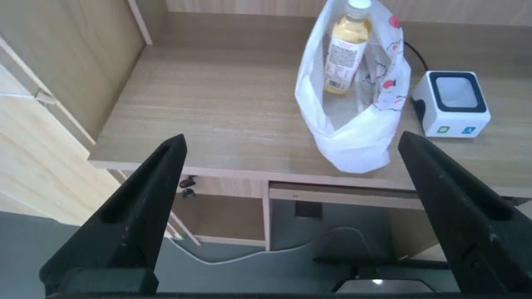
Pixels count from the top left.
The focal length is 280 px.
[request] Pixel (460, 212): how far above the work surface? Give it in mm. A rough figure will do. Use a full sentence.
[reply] Relative to the work surface, the height of pixel (460, 212) is 329 mm.
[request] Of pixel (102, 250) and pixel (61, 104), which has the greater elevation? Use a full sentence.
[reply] The one that's higher is pixel (102, 250).
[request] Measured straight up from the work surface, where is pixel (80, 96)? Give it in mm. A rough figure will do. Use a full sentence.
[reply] Measured up from the work surface, pixel (80, 96) is at 53 mm.
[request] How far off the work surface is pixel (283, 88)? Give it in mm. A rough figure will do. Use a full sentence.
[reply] Measured up from the work surface, pixel (283, 88) is at 0 mm.
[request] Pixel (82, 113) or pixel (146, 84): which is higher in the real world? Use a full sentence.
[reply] The one that's higher is pixel (82, 113).
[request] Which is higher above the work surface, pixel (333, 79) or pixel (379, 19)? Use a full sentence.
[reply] Of pixel (333, 79) and pixel (379, 19), pixel (379, 19) is higher.
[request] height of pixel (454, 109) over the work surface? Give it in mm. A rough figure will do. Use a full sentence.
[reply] Measured up from the work surface, pixel (454, 109) is at 58 mm.
